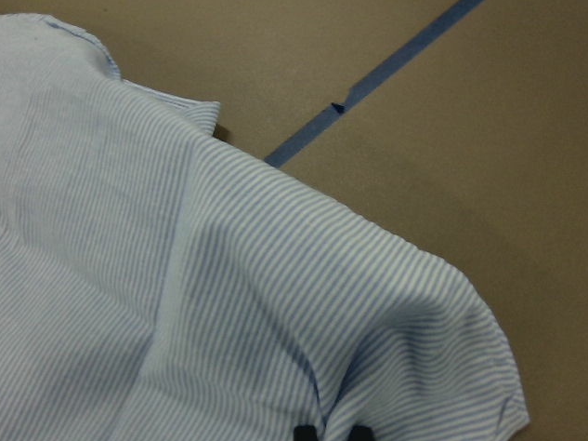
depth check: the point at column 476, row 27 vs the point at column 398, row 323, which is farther point at column 476, row 27
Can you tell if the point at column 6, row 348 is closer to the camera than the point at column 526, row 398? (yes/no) No
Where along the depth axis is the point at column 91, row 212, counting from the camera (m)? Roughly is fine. 0.19
